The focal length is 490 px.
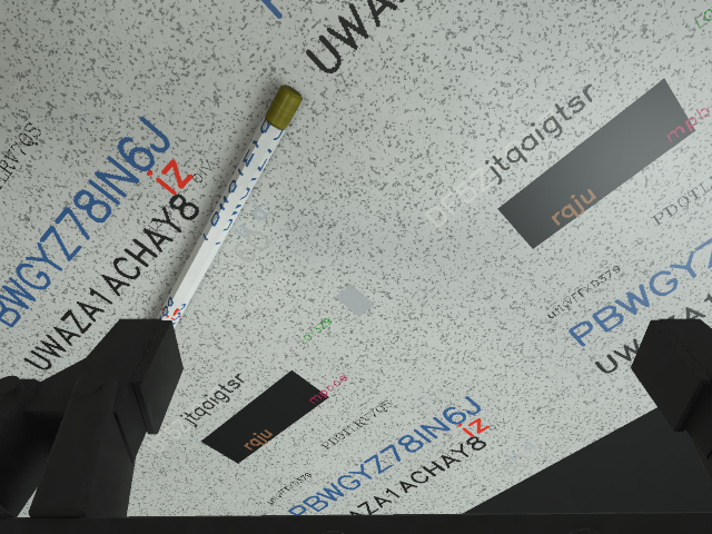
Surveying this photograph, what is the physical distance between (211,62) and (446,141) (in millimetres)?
87

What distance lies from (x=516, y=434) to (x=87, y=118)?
0.25m

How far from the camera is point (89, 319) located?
0.718 feet

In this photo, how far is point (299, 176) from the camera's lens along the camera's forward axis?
0.19 metres

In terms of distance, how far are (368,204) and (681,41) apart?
0.12 meters

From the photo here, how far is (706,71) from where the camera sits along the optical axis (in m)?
0.17

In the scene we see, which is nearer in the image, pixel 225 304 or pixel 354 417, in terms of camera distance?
pixel 225 304

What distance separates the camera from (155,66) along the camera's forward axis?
0.17m

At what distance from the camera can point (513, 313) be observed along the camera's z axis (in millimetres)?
221

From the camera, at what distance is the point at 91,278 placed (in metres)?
0.21

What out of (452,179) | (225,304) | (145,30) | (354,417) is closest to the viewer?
(145,30)

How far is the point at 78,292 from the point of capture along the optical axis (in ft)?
0.69

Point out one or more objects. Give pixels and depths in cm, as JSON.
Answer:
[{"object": "pencil", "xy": [233, 200], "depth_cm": 18.3}]

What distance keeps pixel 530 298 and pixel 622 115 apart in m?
0.08

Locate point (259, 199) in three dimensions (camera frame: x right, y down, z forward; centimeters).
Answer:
(-3.8, -2.6, 19.1)

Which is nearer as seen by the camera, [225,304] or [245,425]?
[225,304]

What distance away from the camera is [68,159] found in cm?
18.2

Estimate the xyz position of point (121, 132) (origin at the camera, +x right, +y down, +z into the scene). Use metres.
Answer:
(-0.085, -0.048, 0.177)
